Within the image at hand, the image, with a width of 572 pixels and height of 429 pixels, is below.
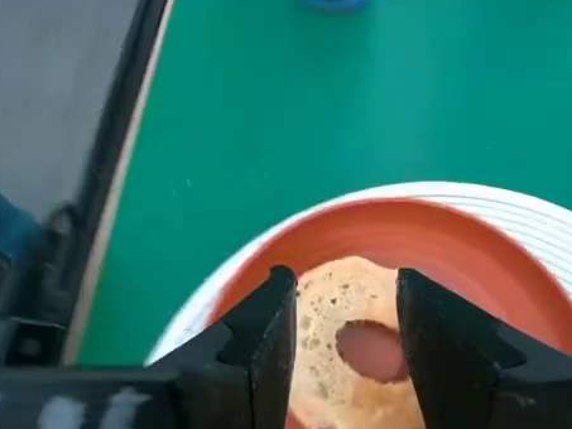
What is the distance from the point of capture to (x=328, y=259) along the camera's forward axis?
210 millimetres

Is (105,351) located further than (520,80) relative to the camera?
No

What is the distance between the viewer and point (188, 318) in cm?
21.2

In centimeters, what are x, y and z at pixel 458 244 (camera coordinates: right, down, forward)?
(9.3, 1.6, 21.5)

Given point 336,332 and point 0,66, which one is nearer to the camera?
point 336,332

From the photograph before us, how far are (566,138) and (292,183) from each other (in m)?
0.18

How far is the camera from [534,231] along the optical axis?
9.17 inches

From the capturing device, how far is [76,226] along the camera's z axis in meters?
0.23

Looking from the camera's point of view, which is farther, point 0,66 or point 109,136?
point 0,66

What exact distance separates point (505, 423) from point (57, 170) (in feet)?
3.97

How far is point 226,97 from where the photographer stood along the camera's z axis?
0.903 ft

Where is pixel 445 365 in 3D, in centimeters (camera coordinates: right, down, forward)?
(2.9, 2.8, 7.3)

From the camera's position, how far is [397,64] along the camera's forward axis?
283 mm

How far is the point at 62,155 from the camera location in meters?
1.10

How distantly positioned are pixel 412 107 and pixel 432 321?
22.1 centimetres

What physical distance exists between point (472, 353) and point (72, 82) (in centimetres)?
134.6

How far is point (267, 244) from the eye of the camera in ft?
0.68

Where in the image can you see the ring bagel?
[354, 345]
